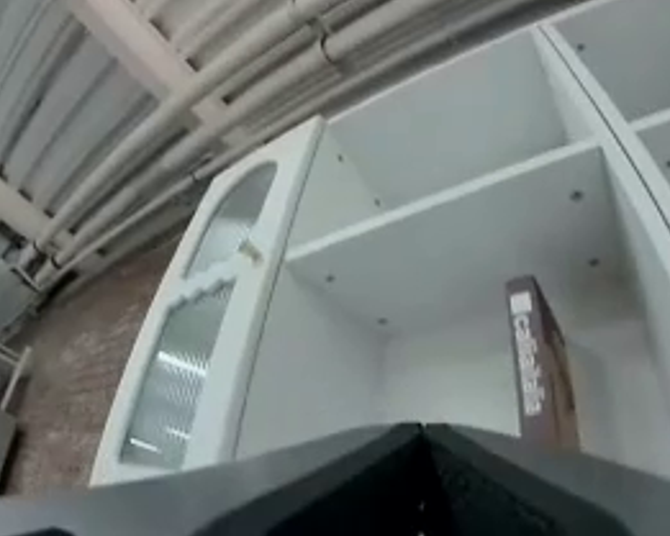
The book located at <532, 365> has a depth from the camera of 303 mm.
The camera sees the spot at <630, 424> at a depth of 334 mm.
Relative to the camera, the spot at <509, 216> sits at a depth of 366 mm.
